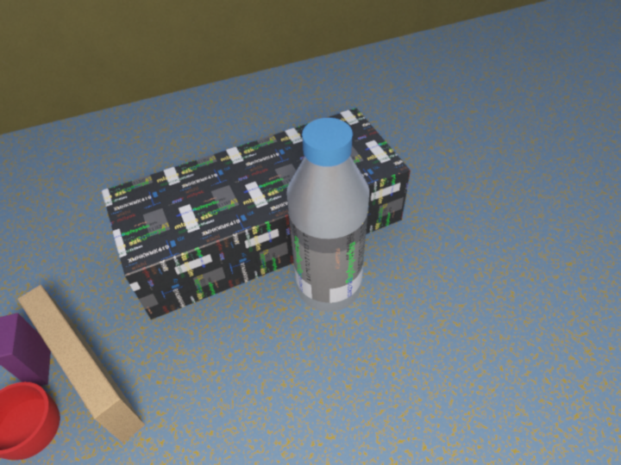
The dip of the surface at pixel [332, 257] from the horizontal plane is 90 deg.
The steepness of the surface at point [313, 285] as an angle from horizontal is 90 deg.
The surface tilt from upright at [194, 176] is 90 deg.
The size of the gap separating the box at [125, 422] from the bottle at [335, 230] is 0.152 m.
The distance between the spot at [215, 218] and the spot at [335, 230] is 0.112 m.
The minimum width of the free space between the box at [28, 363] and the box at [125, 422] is 0.004 m.
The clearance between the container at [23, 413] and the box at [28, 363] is 0.006 m.
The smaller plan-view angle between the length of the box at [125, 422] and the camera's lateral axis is 47 deg.
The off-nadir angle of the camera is 39 deg.
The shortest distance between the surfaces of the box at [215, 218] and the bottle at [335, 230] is 0.004 m.
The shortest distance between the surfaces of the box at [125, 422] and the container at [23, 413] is 0.020 m.
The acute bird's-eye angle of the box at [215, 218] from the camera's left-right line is 25 deg.
